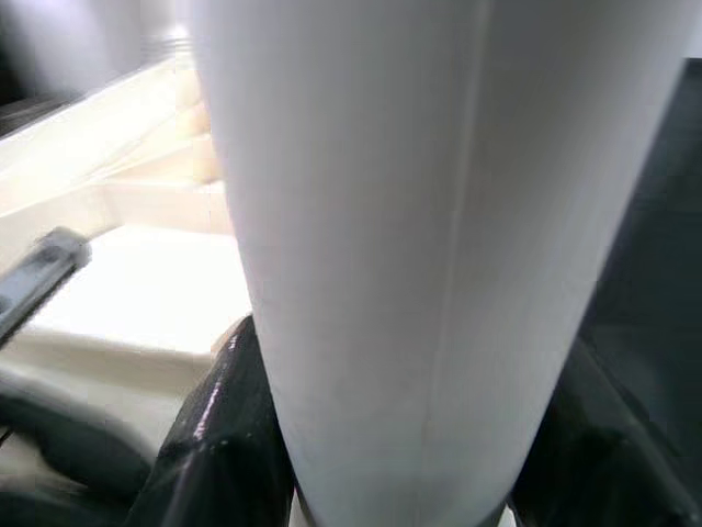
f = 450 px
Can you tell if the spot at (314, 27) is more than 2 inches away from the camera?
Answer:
no
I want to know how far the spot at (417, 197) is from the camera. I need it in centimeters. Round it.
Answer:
4 centimeters
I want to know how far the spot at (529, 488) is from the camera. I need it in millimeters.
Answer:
63 millimeters
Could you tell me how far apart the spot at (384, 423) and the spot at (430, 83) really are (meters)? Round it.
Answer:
0.04 meters
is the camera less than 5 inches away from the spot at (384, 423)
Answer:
yes
